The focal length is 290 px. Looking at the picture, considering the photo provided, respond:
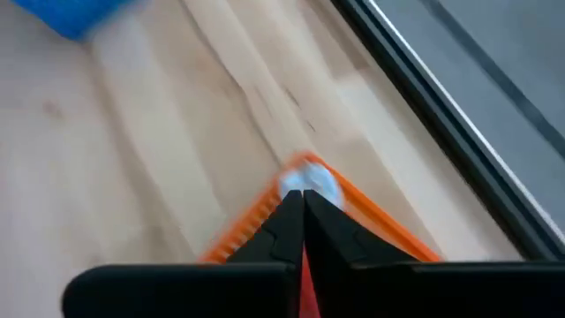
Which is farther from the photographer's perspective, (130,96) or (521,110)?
(521,110)

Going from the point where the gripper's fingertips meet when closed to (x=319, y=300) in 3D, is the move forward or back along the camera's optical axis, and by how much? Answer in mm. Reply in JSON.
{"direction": "back", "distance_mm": 26}

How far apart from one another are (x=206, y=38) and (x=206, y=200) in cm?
15.8

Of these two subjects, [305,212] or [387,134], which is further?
[387,134]

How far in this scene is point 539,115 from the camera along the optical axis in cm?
119.8

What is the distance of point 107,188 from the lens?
0.735 ft

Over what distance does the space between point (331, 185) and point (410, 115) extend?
0.447 ft

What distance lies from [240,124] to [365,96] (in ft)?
0.380

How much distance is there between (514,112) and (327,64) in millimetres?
1318

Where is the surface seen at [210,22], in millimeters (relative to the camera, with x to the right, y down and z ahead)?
(-71, -135, 284)

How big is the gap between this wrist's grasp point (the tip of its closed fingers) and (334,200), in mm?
56

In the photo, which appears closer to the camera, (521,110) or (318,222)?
(318,222)

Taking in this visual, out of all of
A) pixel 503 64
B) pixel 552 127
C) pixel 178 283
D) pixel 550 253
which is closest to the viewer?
pixel 178 283

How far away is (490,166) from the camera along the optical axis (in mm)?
229

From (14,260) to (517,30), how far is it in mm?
1867

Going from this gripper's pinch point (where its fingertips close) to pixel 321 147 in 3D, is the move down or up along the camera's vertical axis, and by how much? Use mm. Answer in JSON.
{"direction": "up", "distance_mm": 27}

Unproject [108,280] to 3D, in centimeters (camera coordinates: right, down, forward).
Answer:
(-2.1, 1.4, 3.4)

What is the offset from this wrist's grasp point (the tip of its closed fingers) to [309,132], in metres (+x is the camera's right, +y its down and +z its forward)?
(0.013, -0.041, 0.139)

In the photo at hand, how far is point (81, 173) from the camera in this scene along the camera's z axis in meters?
0.227

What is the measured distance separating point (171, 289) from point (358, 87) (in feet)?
0.851

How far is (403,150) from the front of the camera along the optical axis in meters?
0.246

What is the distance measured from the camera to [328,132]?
249mm

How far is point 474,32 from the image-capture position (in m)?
1.338

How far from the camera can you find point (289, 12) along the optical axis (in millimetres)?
292

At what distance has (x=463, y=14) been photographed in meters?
1.374

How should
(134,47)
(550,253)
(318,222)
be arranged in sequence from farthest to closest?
(134,47) → (550,253) → (318,222)

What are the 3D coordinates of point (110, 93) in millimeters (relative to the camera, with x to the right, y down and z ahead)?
(-152, -58, 252)
